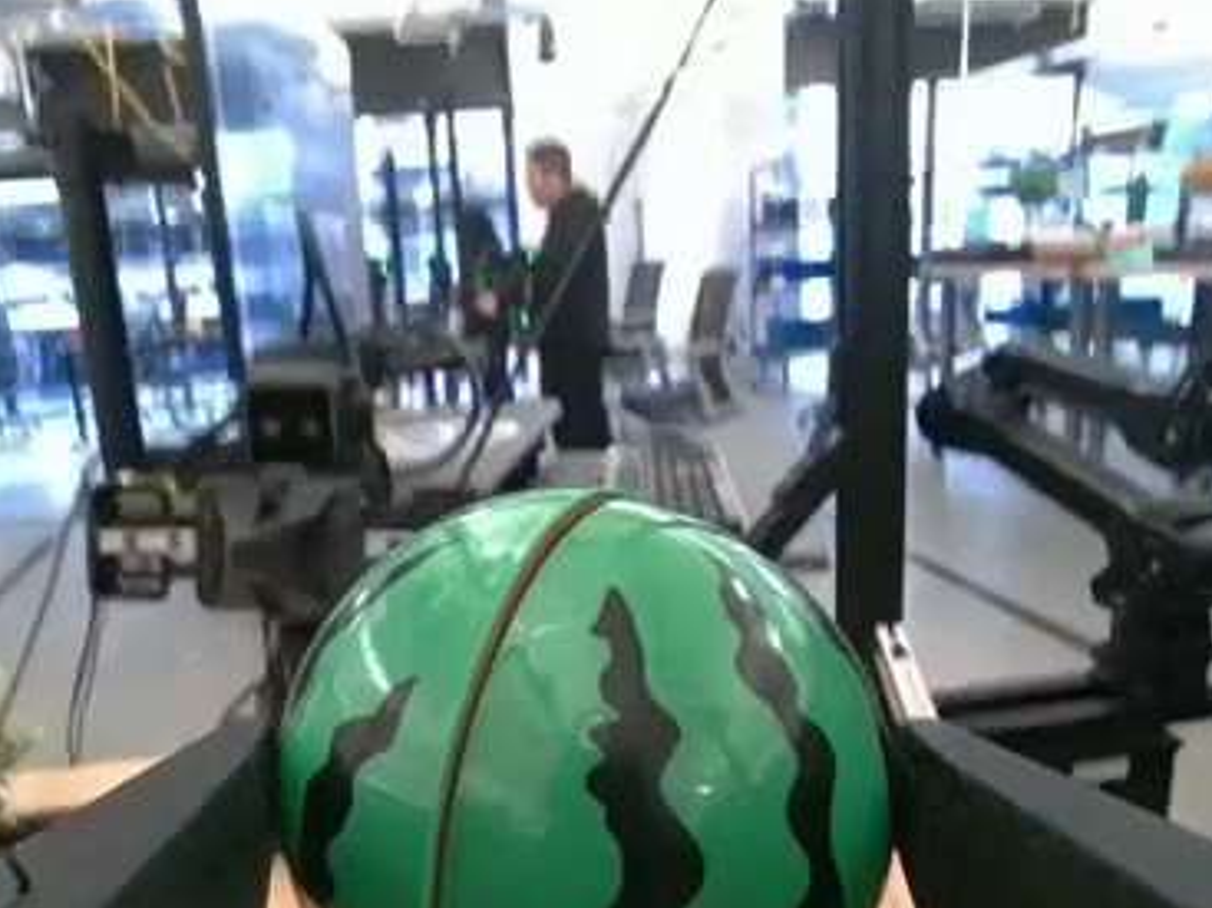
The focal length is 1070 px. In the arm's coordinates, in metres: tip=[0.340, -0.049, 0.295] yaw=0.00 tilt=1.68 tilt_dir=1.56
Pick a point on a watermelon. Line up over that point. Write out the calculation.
Watermelon: pixel (586, 790)
Going straight down, the gripper lands at: (599, 777)
Error right in the picture ≈ -0.002 m
Error up in the picture ≈ -0.023 m
Picture right, in the arm's axes = (cos(yaw), sin(yaw)) = (cos(0.00), sin(0.00)) = (1.000, 0.000)
Picture up, in the arm's axes = (-sin(yaw), cos(yaw)) = (0.000, 1.000)
Move = error right × picture right + error up × picture up = -0.002 × (1.000, 0.000) + (-0.023) × (0.000, 1.000) = (-0.002, -0.023) m
Goal = tip + move = (0.340, -0.049) + (-0.002, -0.023) = (0.338, -0.072) m
Length of the move = √((-0.002)² + (-0.023)²) = 0.023 m
Lined up to begin with (within 0.02 m)? 0.023 ≥ 0.02, so no
